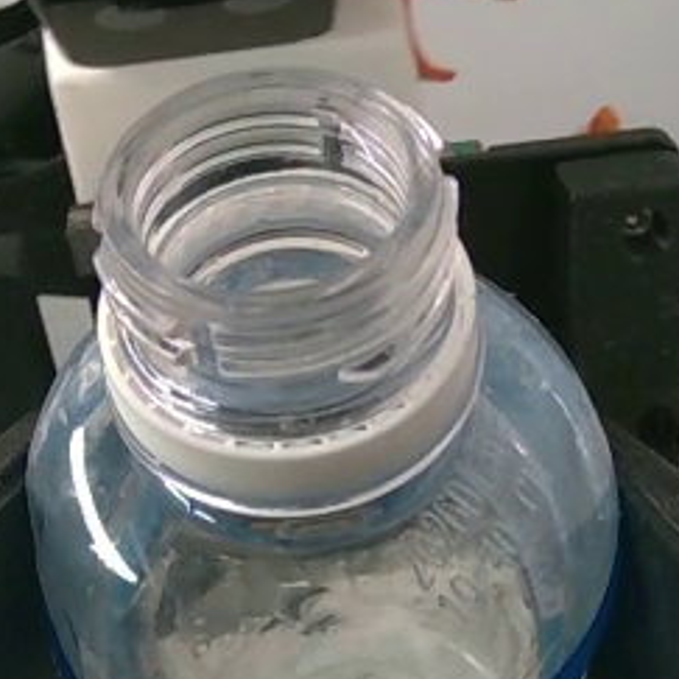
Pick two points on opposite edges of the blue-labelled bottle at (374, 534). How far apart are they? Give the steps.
Real span: about 6.0 cm
Endpoints: (35, 448), (606, 594)
Span in the image = sqrt((606 - 35)^2 + (594 - 448)^2) = 589 px
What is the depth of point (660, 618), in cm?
10.2
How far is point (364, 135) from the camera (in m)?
0.100
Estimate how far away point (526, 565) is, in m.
0.104
